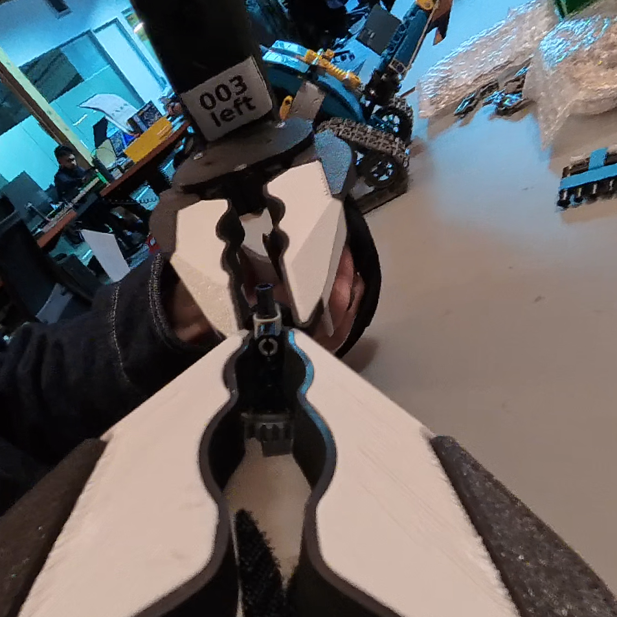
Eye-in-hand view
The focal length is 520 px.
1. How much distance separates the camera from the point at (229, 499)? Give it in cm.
About 29.9 cm.
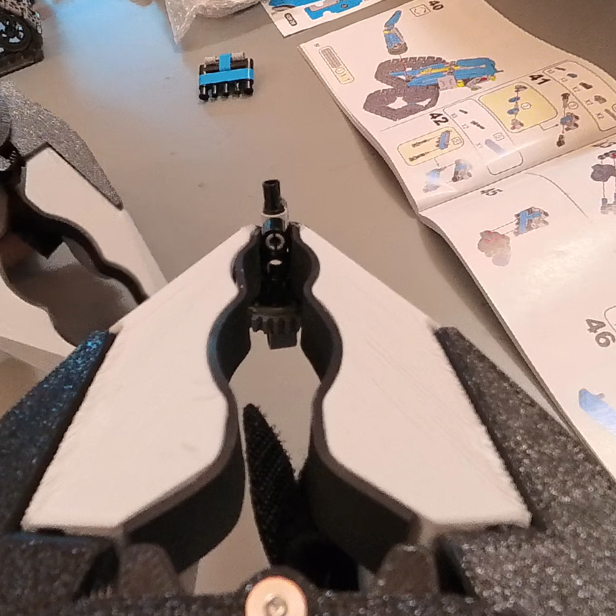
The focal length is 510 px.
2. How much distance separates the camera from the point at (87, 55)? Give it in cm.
About 41.0 cm.
